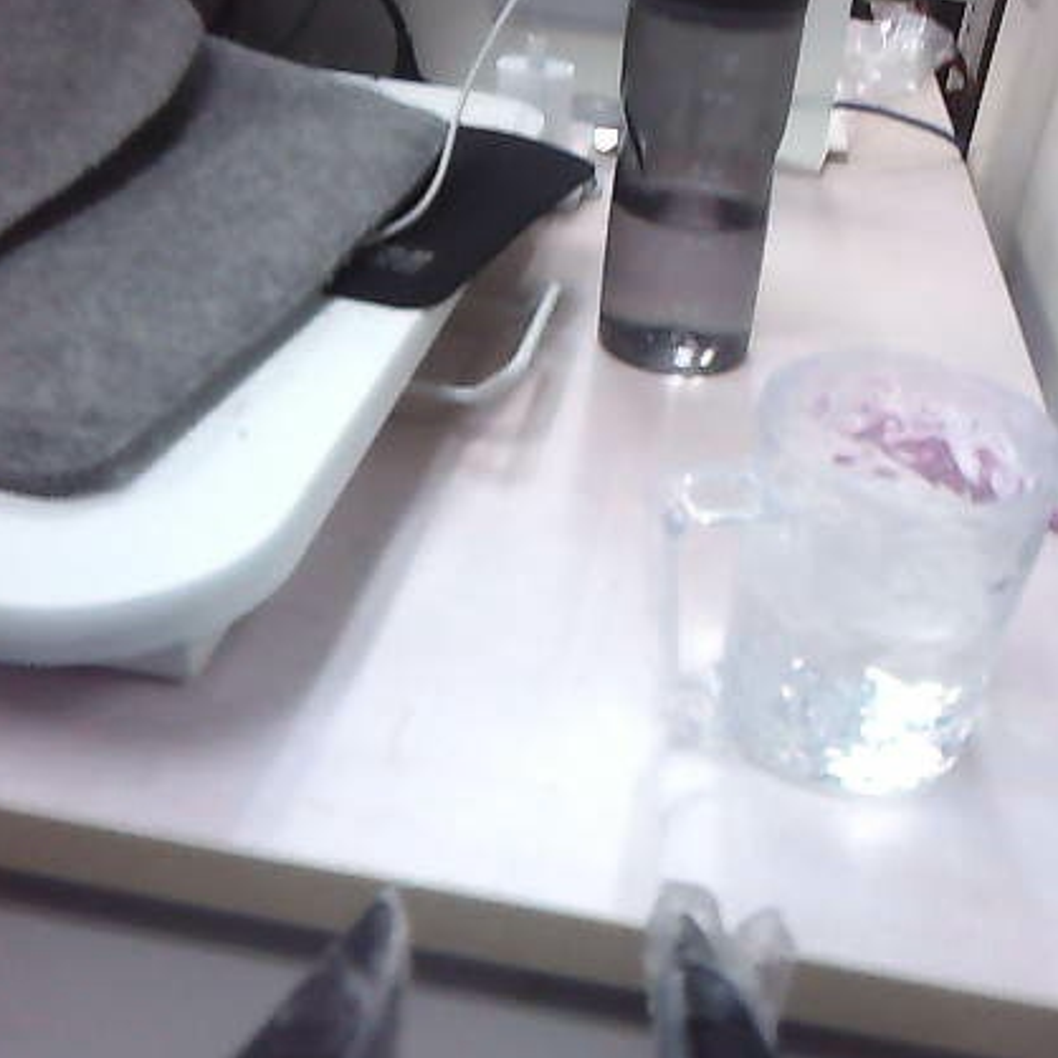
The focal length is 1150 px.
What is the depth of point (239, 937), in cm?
29.1
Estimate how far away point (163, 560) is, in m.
0.28
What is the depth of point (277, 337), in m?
0.38
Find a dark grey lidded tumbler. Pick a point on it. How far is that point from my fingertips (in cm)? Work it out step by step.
Where the fingertips would meet: pixel (526, 937), depth ≈ 9.5 cm
Dark grey lidded tumbler: pixel (694, 132), depth ≈ 46.5 cm
Ahead = object depth − fingertip depth = 46.5 − 9.5 = 37.0 cm
Right of the fingertips ≈ 3.2 cm
Down from the fingertips ≈ -17.7 cm
Total distance = √(ahead² + right² + down²) = √(37.0² + 3.2² + (-17.7)²) = 41.1 cm
